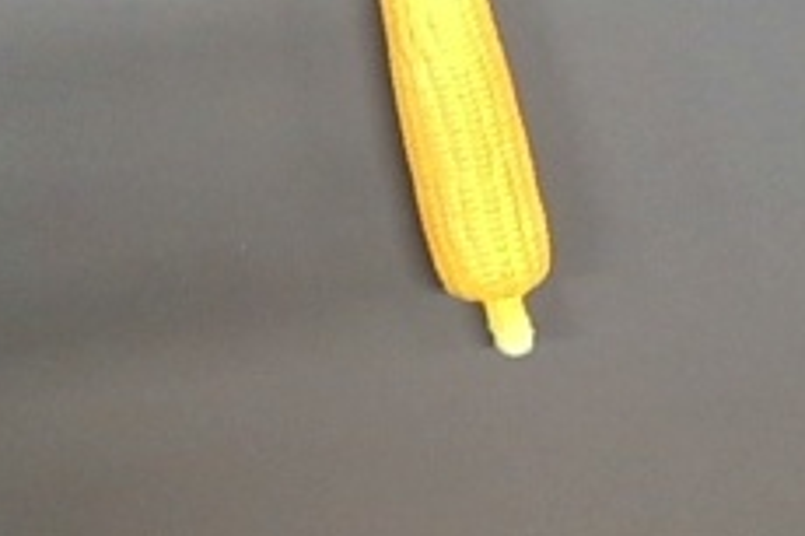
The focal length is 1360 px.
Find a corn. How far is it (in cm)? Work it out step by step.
Pixel: (467, 141)
Edges: (399, 125), (515, 99)
Size in the image = √((515 - 399)² + (125 - 99)²) = 119 px
Physical size ≈ 4.8 cm
Depth = focal length · physical size / size in the image = 1360 · 4.8 / 119 = 54.9 cm
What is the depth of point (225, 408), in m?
0.615
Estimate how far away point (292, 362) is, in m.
0.609
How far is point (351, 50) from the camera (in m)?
0.570
